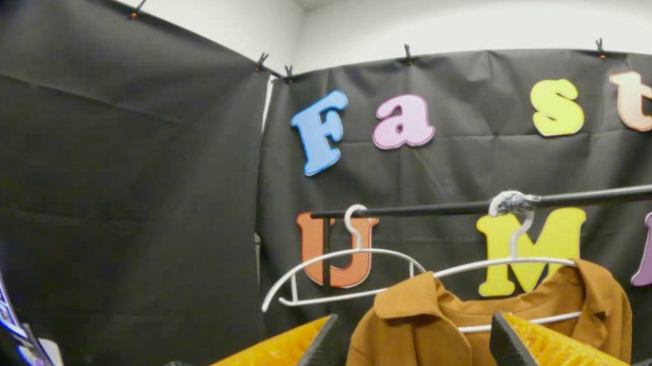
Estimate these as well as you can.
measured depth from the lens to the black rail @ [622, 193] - 19 centimetres
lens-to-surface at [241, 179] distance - 117 centimetres
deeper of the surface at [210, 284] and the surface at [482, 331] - the surface at [210, 284]
